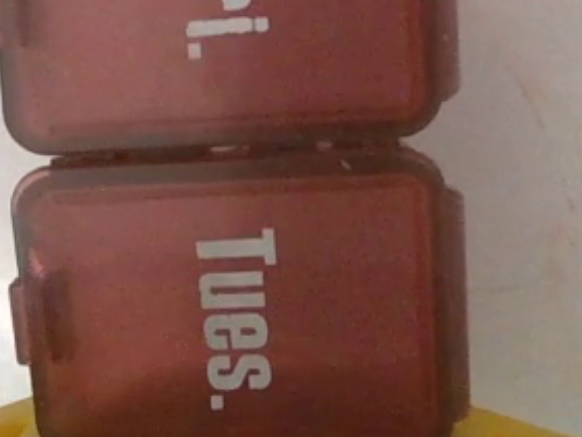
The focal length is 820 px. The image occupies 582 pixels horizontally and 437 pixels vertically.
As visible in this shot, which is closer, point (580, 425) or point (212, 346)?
point (212, 346)

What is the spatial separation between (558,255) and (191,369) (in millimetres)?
64

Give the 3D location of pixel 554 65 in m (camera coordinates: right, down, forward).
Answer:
(0.036, -0.021, 0.112)

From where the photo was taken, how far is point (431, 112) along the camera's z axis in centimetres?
6.7

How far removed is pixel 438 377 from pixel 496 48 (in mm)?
58

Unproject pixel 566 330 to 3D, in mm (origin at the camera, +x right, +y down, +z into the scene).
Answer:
(39, 16, 118)

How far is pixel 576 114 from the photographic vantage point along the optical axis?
0.113 metres

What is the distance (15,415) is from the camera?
0.284 feet

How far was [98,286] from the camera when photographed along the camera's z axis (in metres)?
0.072

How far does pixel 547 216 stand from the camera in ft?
0.380

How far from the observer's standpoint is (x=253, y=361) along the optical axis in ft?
0.237

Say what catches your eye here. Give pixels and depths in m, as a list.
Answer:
- containers (218,30): 0.066 m

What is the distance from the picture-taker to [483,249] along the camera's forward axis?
118mm

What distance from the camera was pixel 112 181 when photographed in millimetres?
70

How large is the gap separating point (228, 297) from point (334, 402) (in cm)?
1.3

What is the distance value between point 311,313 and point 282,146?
0.048ft

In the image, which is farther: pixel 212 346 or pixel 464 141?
pixel 464 141
